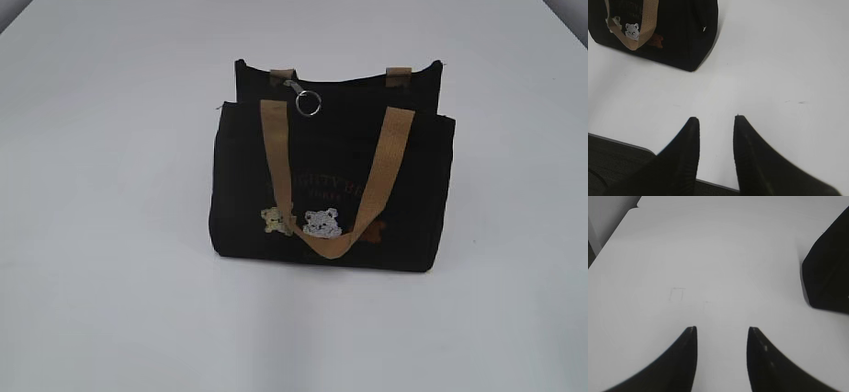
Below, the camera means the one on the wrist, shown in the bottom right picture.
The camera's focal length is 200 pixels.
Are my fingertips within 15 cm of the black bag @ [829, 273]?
no

